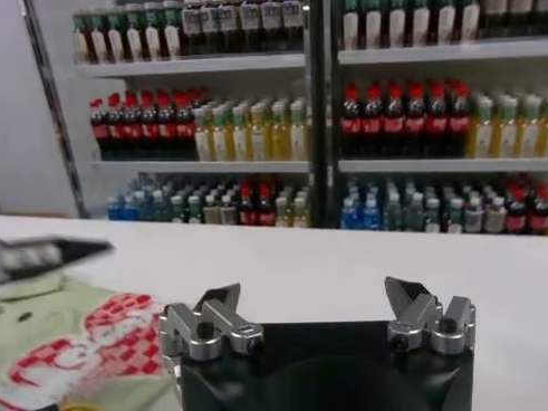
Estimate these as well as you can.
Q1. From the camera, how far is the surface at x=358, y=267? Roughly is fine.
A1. About 51 centimeters.

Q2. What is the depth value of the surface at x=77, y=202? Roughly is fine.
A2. About 154 centimeters.

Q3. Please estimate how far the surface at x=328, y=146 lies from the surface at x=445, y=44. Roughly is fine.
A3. About 50 centimeters.

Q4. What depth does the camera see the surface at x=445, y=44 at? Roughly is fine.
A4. About 114 centimeters.

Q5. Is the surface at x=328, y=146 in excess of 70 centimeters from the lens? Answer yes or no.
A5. Yes.

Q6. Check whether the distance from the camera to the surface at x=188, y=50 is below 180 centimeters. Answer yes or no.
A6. Yes.

